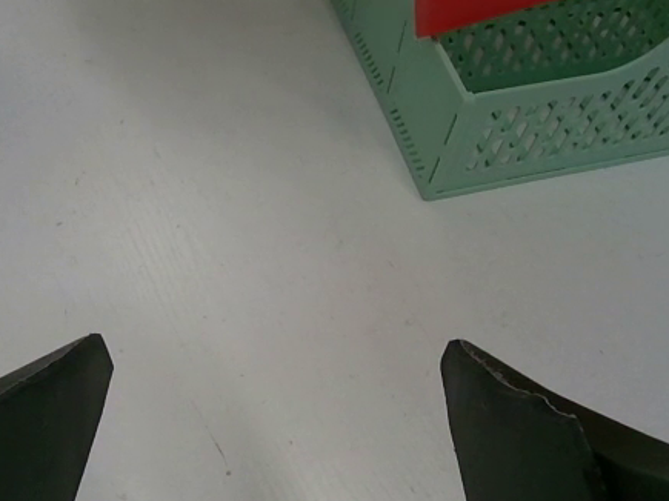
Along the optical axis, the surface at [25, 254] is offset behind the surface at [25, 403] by twenty-four centimetres.
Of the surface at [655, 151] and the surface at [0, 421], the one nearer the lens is the surface at [0, 421].
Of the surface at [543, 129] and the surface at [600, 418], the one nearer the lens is the surface at [600, 418].
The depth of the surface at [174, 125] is forty-one centimetres.
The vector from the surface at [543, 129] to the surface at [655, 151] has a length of twelve centimetres.
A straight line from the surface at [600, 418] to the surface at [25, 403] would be ten centimetres long.
